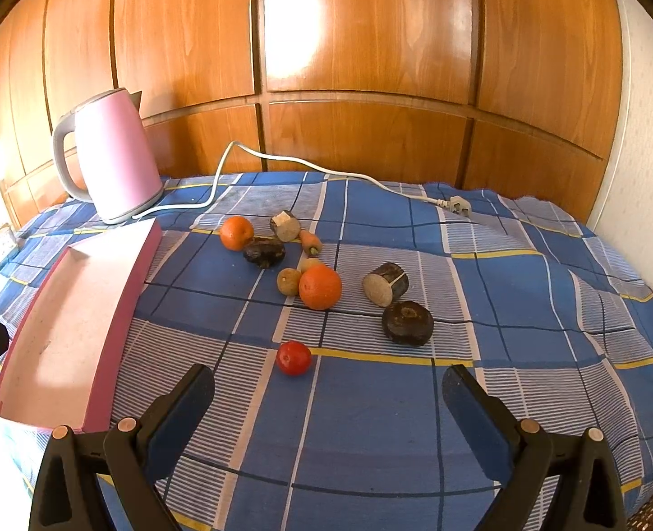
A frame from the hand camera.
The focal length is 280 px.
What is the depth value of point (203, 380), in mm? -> about 93 millimetres
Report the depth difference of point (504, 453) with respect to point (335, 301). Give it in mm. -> about -190 millimetres
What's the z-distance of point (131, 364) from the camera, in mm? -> about 188 millimetres
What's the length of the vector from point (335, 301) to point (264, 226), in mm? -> about 171 millimetres
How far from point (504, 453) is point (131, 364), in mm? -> about 262 millimetres
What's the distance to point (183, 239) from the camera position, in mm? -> about 339 millimetres
